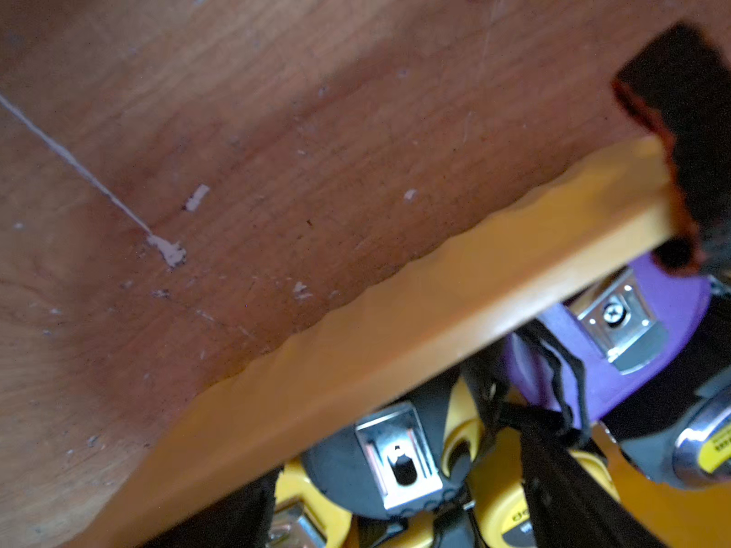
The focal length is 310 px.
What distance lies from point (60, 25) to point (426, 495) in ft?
0.535

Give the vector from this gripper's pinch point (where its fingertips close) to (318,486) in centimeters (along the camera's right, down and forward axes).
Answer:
(-2.4, 1.4, 0.4)

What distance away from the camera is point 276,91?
94mm

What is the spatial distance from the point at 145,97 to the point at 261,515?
0.377ft

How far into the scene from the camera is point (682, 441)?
0.292ft

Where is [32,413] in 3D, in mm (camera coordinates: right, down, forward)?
(-122, 48, 127)

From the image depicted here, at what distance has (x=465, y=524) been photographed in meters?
0.105

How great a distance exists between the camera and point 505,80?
94mm

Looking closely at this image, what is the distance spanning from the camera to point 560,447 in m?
0.078

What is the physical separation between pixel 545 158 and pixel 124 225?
0.142 m

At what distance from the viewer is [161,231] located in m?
0.106

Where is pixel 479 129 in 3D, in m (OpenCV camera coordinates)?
(0.038, -0.045, 0.098)

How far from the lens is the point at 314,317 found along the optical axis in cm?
11.8

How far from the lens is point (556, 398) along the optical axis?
0.090 meters

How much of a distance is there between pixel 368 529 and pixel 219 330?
0.284 feet

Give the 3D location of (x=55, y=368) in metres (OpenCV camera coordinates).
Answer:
(-0.109, 0.031, 0.121)

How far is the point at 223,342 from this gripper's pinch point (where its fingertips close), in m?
0.071

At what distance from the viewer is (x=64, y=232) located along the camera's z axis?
0.105 meters

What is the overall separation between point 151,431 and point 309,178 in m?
0.114

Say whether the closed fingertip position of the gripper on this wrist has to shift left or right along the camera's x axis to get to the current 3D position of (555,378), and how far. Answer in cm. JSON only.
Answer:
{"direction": "right", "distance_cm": 4.8}

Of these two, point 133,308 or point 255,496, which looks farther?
point 133,308

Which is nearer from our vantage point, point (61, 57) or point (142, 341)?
point (61, 57)

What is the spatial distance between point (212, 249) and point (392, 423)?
0.260 feet

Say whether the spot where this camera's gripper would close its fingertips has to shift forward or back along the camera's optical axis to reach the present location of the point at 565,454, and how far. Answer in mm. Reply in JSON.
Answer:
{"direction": "back", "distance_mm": 21}
